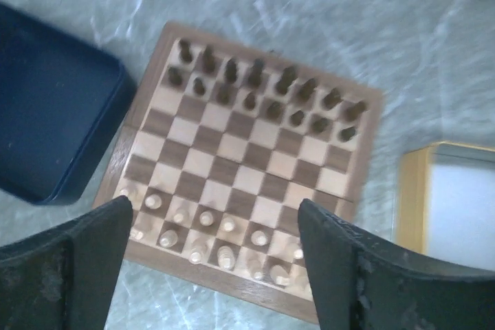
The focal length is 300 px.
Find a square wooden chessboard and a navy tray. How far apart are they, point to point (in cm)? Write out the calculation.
Square wooden chessboard: at (219, 161), depth ≈ 34.6 cm
Navy tray: at (35, 93), depth ≈ 37.7 cm
Gap across the image ≈ 25.3 cm
Depth gap = 37.7 − 34.6 = 3.1 cm
Total distance = √(gap across the image² + depth gap²) = √(25.3² + 3.1²) = 25.5 cm
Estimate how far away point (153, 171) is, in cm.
34.3
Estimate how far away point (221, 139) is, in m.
0.35
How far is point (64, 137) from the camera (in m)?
0.37
